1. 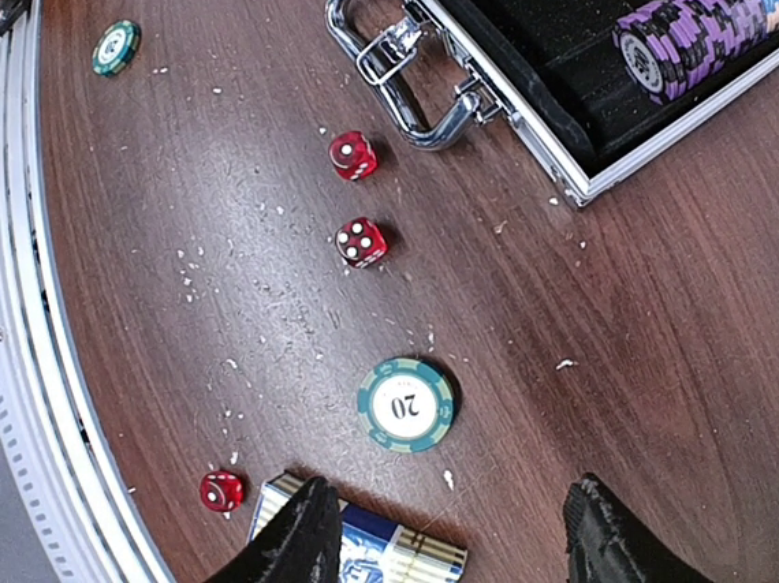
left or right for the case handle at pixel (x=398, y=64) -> left
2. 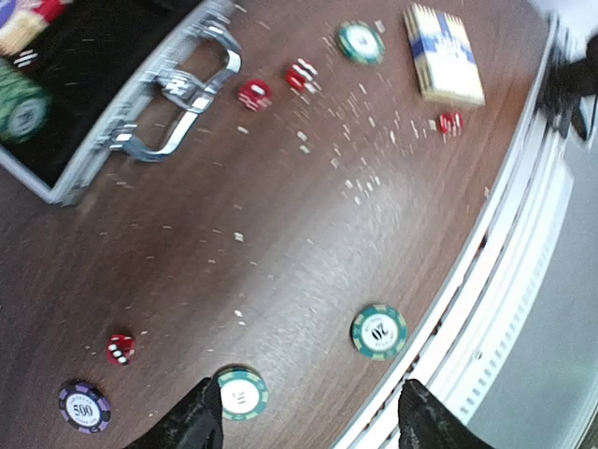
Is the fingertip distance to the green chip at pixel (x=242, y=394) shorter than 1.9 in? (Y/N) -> N
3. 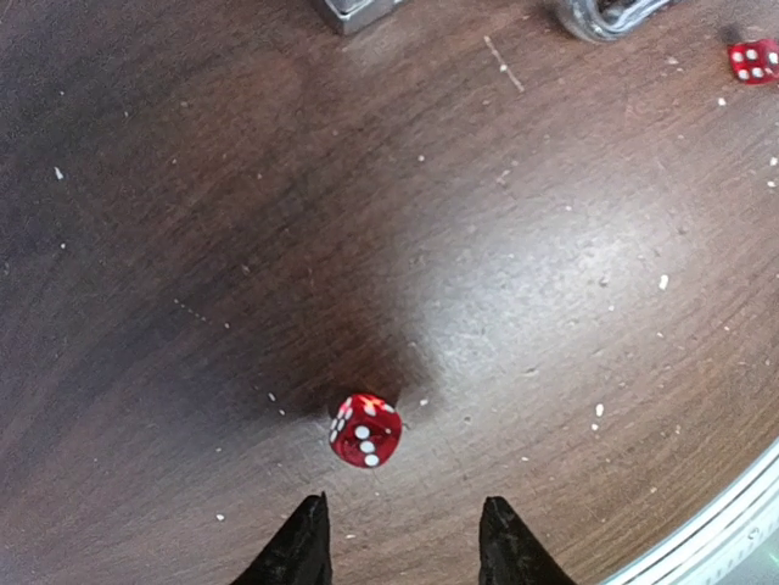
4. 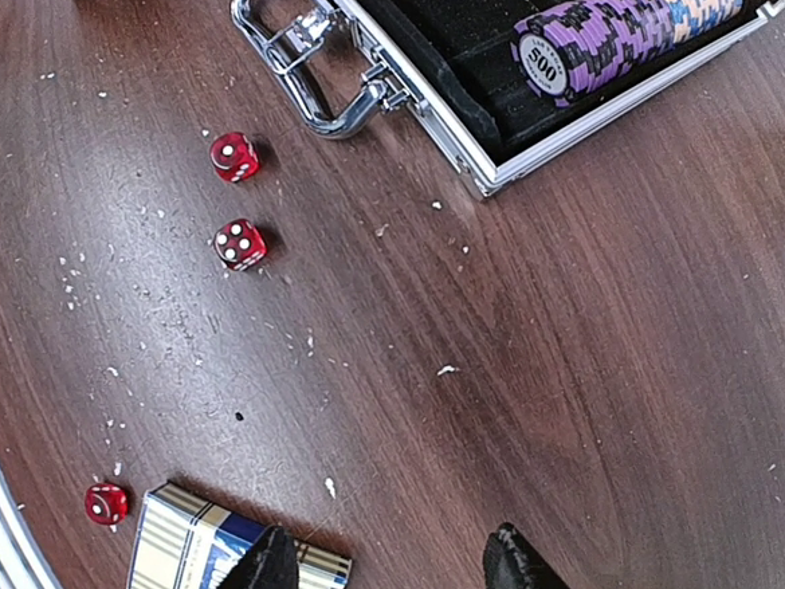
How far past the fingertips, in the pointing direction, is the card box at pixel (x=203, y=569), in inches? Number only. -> 1.5
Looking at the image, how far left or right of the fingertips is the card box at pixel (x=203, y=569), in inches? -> left 3.0
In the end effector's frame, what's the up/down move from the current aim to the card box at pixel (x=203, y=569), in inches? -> down 3.1
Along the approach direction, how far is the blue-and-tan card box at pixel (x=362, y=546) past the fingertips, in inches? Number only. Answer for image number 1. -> 1.4
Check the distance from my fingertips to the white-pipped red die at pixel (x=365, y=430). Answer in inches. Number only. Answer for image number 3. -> 1.0
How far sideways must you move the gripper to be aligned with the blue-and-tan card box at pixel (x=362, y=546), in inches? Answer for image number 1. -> left 1.4
